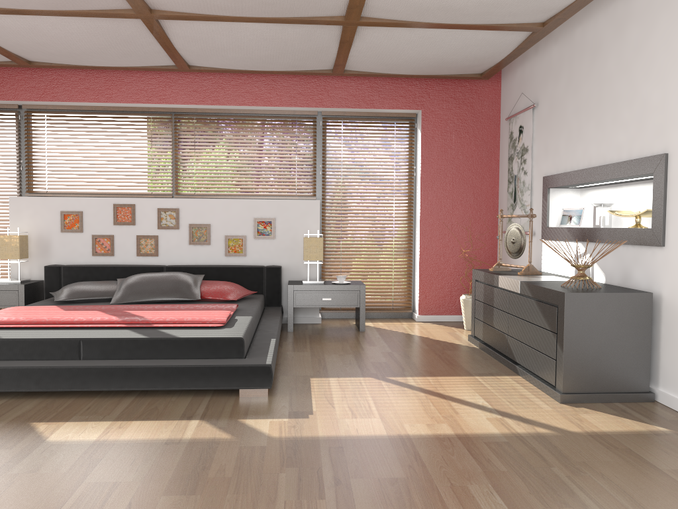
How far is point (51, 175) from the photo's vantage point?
5813mm

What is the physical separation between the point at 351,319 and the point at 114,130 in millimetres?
3035

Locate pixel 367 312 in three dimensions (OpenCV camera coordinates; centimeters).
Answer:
(29, 60, 608)

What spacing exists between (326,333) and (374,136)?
209 cm

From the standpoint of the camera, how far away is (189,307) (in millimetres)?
4353

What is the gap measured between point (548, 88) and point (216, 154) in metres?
3.14

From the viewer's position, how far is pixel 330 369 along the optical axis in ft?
12.9

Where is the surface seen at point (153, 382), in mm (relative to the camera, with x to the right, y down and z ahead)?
(-1013, 698, 3216)

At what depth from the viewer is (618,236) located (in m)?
3.67

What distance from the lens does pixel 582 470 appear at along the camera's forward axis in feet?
7.66

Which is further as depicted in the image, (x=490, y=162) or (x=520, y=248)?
(x=490, y=162)

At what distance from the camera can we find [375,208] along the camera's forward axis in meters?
6.01

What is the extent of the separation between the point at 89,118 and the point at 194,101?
3.60 ft

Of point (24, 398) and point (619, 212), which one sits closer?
point (24, 398)

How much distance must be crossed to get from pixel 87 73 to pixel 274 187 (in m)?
2.05

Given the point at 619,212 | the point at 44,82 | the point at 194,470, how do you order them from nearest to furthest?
the point at 194,470, the point at 619,212, the point at 44,82

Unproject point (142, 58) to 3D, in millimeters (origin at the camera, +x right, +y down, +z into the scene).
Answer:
(-1666, -1654, 4965)

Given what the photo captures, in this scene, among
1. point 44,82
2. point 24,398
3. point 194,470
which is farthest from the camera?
point 44,82

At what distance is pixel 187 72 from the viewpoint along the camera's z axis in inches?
221

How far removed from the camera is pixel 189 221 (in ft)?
18.4

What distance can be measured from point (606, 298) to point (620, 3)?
6.22 feet

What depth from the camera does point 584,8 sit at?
4147 millimetres

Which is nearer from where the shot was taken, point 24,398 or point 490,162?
point 24,398
